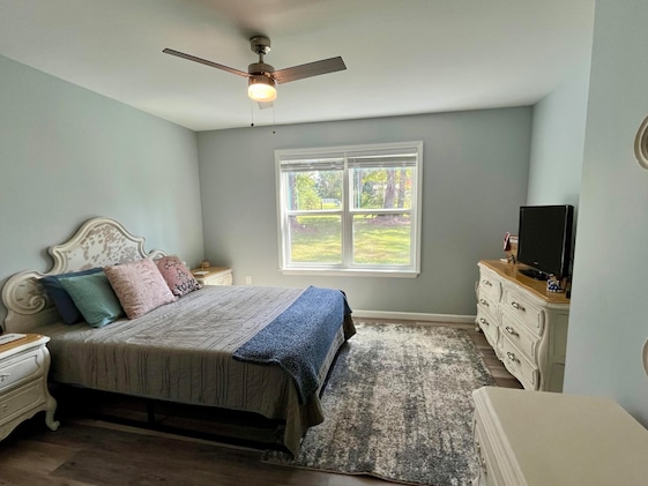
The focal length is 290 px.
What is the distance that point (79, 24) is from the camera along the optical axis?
1.78 metres

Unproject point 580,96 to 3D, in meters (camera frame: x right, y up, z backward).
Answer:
(2.05, 1.17, -2.26)

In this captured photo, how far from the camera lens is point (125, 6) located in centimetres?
163

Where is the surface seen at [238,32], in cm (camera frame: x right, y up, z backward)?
(-54, 133, -188)

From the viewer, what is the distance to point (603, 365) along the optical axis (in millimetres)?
1138

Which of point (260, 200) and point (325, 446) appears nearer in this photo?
point (325, 446)

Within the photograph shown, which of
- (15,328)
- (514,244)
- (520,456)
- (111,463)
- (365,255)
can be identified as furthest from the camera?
(365,255)

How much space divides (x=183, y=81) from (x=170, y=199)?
159 centimetres

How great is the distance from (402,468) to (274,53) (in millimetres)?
2788

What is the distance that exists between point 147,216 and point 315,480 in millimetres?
3103

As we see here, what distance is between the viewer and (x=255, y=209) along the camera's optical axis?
407cm

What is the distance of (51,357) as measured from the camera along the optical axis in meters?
2.03

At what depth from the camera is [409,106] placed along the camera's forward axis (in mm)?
3190

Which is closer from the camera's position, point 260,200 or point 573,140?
point 573,140

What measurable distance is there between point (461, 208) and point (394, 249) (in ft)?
3.12

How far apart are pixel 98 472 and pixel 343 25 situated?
2966 mm

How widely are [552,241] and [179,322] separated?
2.94m

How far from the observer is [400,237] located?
3749 millimetres

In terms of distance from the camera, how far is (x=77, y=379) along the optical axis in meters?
1.99

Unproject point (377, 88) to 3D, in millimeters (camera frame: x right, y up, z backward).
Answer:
(498, 1433, -2699)

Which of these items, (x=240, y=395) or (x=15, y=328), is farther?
(x=15, y=328)

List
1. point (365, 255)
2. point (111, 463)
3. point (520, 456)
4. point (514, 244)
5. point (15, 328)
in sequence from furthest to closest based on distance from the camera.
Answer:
point (365, 255) → point (514, 244) → point (15, 328) → point (111, 463) → point (520, 456)

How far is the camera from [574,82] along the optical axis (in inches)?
92.4
